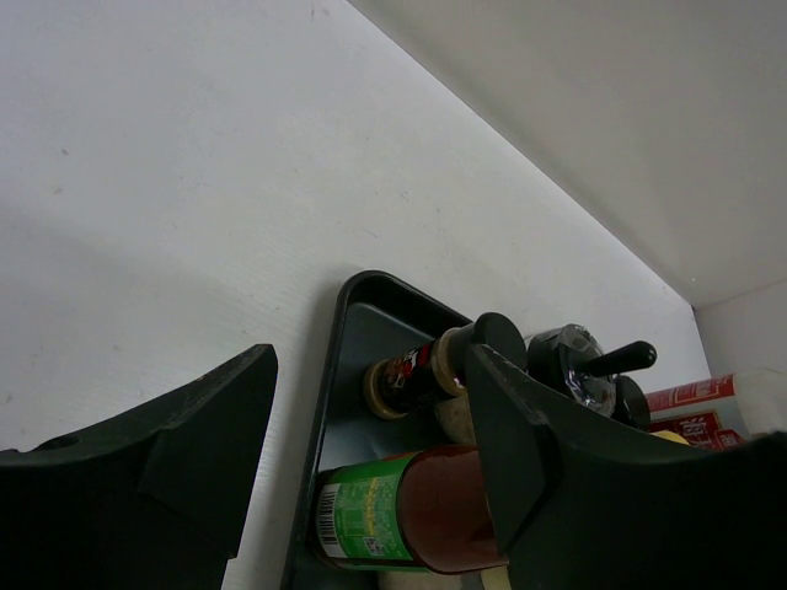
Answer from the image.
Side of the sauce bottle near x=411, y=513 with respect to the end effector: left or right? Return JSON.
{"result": "right"}
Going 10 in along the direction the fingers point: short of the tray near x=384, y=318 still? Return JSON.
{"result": false}
